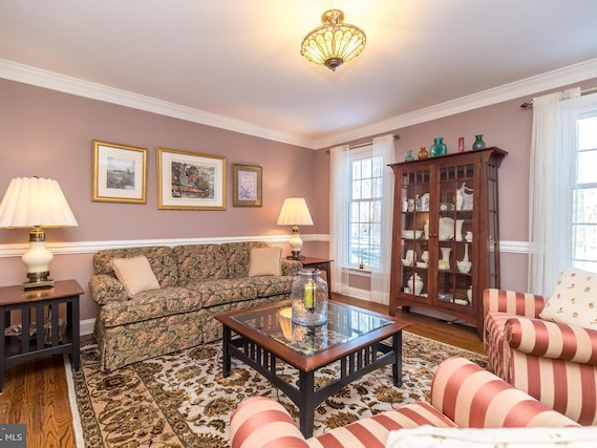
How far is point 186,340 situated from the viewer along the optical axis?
2.59 metres

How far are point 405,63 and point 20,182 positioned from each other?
10.6 feet

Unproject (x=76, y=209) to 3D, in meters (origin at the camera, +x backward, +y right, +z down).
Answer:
(-2.85, -2.19, -0.15)

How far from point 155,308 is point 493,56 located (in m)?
3.50

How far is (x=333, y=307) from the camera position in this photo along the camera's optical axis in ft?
7.92

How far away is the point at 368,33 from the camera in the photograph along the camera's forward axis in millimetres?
2185

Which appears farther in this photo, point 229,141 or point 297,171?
point 297,171

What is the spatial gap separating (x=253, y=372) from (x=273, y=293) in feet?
3.51

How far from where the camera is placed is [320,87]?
9.91ft

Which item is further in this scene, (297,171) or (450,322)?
(297,171)

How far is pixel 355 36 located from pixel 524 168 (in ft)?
7.73

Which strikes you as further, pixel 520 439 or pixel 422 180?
pixel 422 180

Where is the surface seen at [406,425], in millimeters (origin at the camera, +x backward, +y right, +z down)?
(-1044, 373, 698)

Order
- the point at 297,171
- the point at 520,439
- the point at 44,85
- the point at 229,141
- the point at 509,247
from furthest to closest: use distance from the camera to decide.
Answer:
the point at 297,171 → the point at 229,141 → the point at 509,247 → the point at 44,85 → the point at 520,439

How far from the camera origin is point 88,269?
2.92m

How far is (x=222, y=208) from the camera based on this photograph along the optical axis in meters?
3.90

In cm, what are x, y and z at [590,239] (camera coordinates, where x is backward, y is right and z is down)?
(-275, 261, 14)

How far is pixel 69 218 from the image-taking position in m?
2.32

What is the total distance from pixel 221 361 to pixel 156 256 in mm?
1345

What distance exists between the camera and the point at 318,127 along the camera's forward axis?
4.28m

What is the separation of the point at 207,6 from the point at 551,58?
2.82 m

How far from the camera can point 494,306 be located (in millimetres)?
2248

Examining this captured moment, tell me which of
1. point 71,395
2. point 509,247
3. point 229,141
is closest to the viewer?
point 71,395
